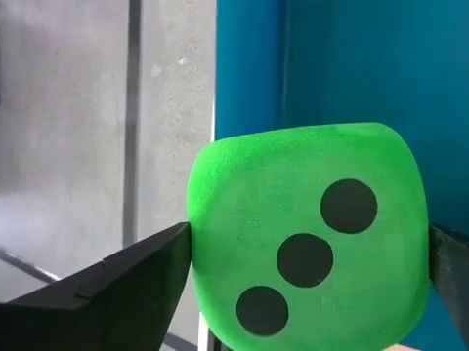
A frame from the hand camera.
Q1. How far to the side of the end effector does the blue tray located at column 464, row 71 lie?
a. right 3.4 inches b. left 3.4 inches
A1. a. right 3.4 inches

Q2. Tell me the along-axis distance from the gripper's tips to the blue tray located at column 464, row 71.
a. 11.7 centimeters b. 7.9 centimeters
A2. b. 7.9 centimeters

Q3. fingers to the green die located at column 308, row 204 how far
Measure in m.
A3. 0.016 meters

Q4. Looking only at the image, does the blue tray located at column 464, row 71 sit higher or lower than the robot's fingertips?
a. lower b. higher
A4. b. higher

